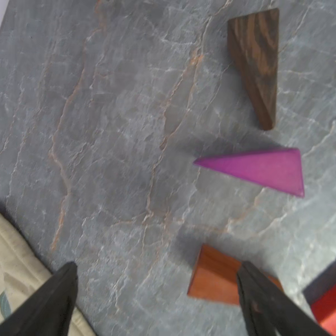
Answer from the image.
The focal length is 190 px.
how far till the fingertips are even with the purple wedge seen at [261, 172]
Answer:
35 millimetres
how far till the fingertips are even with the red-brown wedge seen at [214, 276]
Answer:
19 millimetres
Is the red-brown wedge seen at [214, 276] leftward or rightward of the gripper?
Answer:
Right
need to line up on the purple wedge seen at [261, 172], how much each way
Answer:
63 millimetres right; 35 millimetres up
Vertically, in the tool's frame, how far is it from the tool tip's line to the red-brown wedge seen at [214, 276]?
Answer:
30 millimetres down
